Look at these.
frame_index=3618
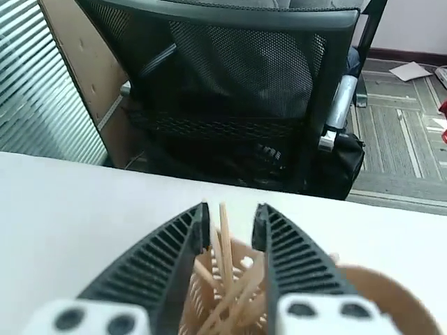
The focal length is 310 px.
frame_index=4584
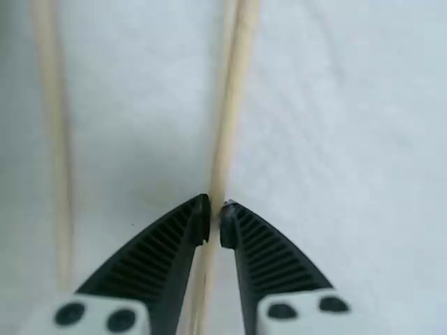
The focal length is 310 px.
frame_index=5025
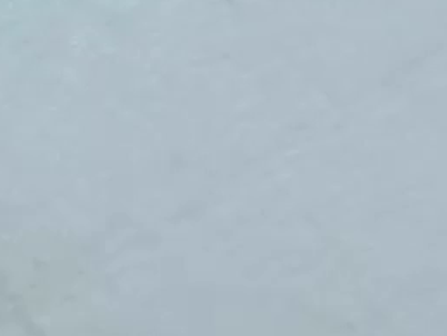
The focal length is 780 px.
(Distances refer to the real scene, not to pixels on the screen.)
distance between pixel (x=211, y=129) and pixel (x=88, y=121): 4 cm
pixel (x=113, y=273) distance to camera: 25 cm
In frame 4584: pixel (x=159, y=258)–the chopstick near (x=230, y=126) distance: 5 cm
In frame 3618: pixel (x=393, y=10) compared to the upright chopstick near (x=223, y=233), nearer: The upright chopstick near (x=223, y=233)
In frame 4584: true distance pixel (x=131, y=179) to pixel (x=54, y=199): 4 cm
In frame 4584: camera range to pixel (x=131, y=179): 13 cm
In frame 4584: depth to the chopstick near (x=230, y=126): 12 cm
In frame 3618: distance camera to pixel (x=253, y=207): 41 cm
